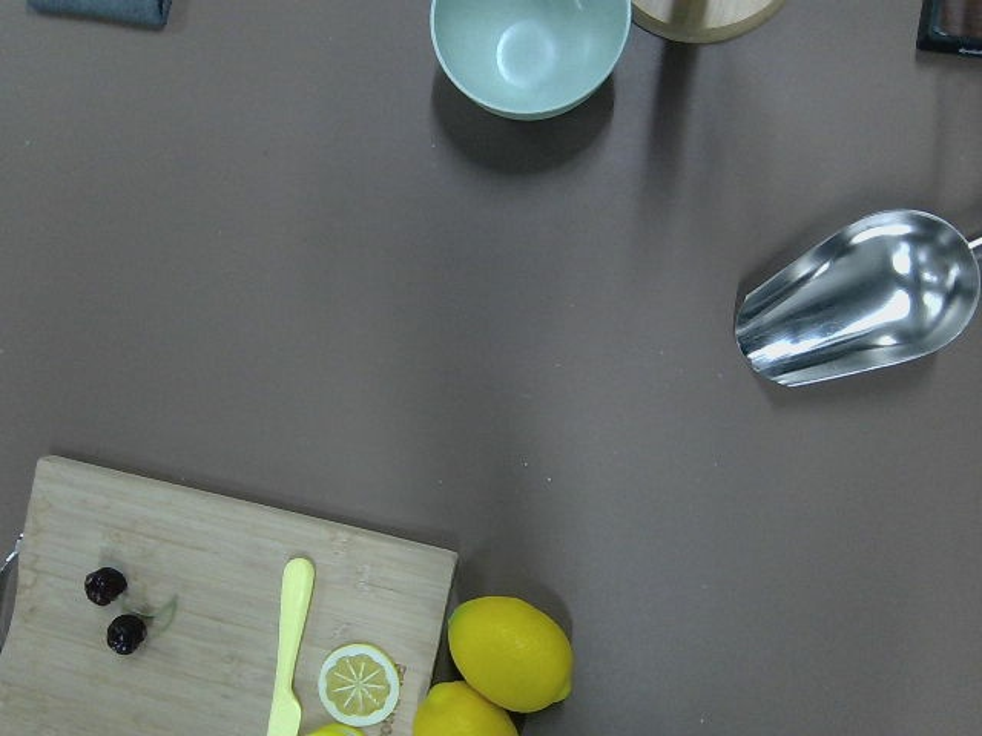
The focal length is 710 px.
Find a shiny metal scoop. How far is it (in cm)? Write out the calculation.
Position in the image: (881, 295)
Edge pixels: (844, 229), (878, 367)
Size in pixels = √((878 − 844)² + (367 − 229)²) = 142 px
Physical size ≈ 9.6 cm
Distance = focal length × physical size / size in pixels = 710 × 9.6 / 142 = 48.0 cm
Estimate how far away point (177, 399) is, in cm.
54.7
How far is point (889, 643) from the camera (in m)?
0.49
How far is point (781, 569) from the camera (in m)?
0.50
